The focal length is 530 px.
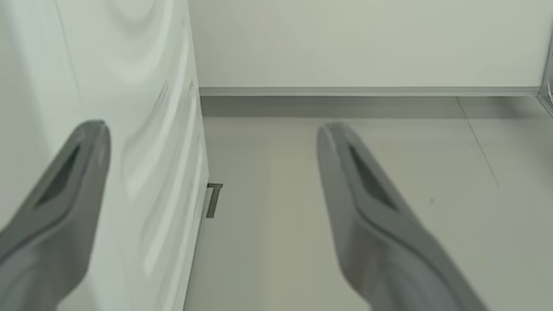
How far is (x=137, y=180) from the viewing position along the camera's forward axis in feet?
1.506

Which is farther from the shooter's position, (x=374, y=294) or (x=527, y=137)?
(x=527, y=137)

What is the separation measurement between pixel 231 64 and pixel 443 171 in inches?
15.69

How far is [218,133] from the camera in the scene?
3.356ft

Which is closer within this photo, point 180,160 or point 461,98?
point 180,160

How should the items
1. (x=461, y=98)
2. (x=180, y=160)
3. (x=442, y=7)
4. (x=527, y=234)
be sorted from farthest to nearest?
(x=461, y=98), (x=442, y=7), (x=527, y=234), (x=180, y=160)

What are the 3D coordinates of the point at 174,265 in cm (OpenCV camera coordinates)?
(-11.8, 12.6, 60.4)

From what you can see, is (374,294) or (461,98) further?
(461,98)

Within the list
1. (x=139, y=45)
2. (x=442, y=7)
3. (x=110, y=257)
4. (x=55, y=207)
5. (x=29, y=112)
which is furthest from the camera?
(x=442, y=7)

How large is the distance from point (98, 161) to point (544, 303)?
2.301 ft

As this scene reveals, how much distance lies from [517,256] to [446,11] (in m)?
0.398

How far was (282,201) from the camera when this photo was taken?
848mm

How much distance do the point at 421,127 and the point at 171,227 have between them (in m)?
0.588

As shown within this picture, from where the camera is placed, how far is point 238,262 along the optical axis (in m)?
0.737

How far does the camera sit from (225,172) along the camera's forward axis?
918mm

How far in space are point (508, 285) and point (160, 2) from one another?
54.1cm

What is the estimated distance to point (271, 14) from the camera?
902mm

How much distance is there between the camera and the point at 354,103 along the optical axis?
3.589ft

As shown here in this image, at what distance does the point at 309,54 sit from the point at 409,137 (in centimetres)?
23.3

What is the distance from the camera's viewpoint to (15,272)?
69mm

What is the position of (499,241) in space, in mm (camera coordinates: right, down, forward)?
(295, 114, 767)

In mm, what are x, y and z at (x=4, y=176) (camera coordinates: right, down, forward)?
(-162, 13, 297)

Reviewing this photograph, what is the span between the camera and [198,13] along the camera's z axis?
2.957ft
